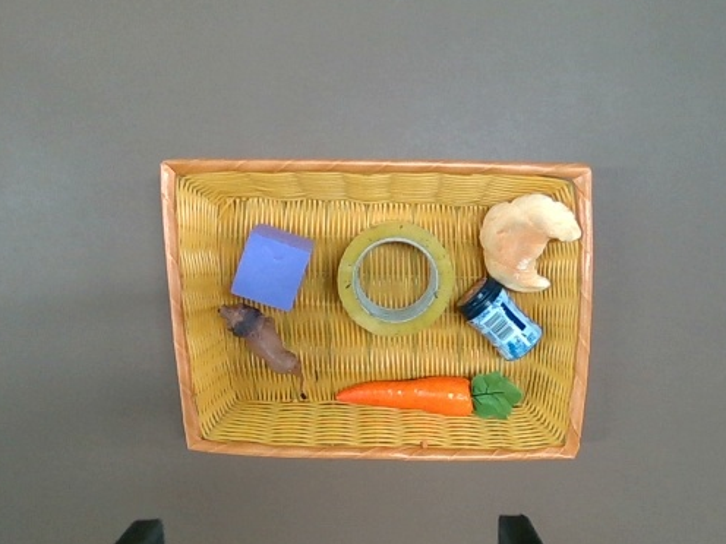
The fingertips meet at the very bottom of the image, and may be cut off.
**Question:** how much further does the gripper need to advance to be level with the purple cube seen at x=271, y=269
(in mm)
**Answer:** 375 millimeters

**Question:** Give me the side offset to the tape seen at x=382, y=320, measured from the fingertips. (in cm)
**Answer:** Right: 2.7 centimeters

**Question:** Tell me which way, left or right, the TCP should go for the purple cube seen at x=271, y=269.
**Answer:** Left

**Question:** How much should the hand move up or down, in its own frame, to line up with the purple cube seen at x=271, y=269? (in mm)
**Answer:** Up: 63 millimeters

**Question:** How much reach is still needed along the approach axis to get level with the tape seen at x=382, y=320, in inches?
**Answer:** 16.0 inches

